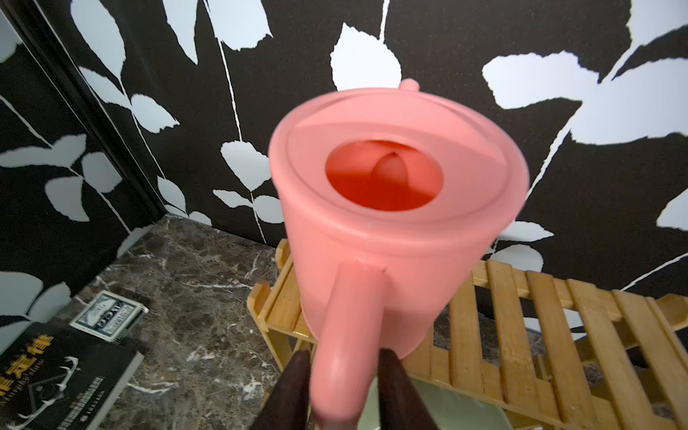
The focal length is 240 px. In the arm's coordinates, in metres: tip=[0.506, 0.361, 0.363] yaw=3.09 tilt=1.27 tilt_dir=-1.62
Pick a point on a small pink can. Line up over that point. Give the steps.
Small pink can: pixel (387, 223)
Where the gripper would land: (342, 358)
Offset right in the picture ≈ 0.012 m
Offset up in the picture ≈ 0.015 m
Picture right, in the arm's axes = (cos(yaw), sin(yaw)) = (cos(3.09), sin(3.09)) = (-0.999, 0.052)
Picture up, in the arm's axes = (-sin(yaw), cos(yaw)) = (-0.052, -0.999)
Move = offset right × picture right + offset up × picture up = 0.012 × (-0.999, 0.052) + 0.015 × (-0.052, -0.999) = (-0.013, -0.014) m
Target = tip + move = (0.506, 0.361) + (-0.013, -0.014) = (0.493, 0.347) m
Distance to move = √((-0.013)² + (-0.014)²) = 0.019 m
Lined up to begin with (within 0.02 m)? 0.019 < 0.02, so yes
